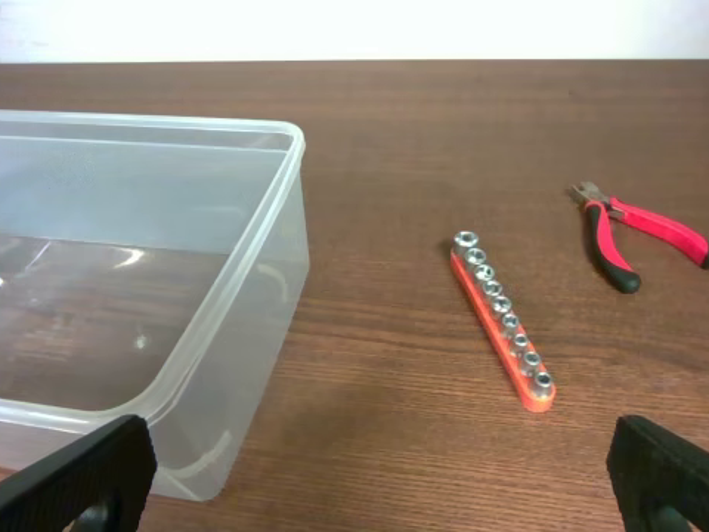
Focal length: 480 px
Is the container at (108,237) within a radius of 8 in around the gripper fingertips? No.
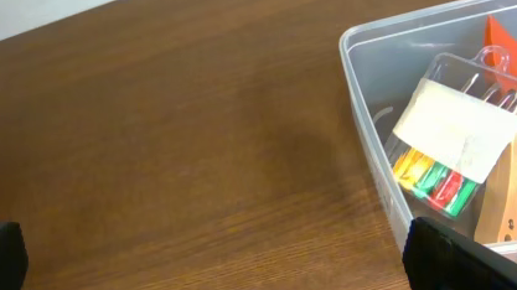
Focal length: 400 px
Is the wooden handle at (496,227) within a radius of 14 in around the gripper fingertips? Yes.
